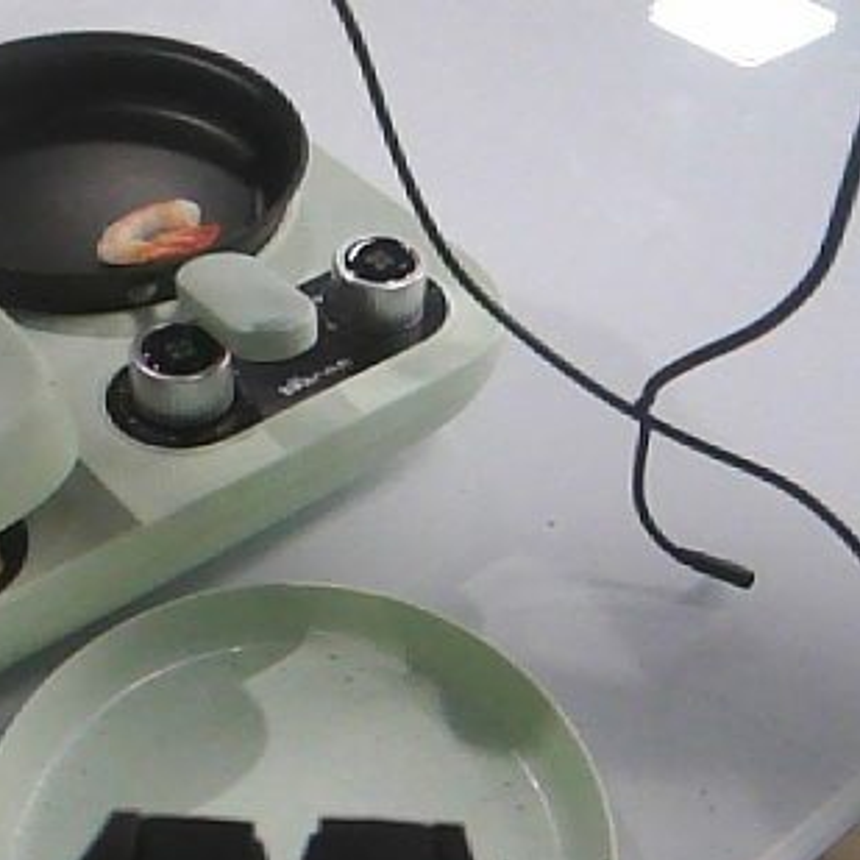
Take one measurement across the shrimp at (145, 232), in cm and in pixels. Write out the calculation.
True span ≈ 4.4 cm
Edge pixels: (98, 241), (211, 222)
Span in pixels = √((211 - 98)² + (241 - 222)²) = 115 px
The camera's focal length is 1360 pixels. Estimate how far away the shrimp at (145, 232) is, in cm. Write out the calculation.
Depth = focal length × true span / span in pixels = 1360 × 4.4 / 115 = 52.0 cm
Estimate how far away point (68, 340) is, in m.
0.48
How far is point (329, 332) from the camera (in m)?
0.48
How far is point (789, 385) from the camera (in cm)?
55.4
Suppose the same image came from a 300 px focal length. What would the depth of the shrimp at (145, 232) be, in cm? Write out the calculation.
Depth = focal length × true span / span in pixels = 300 × 4.4 / 115 = 11.5 cm
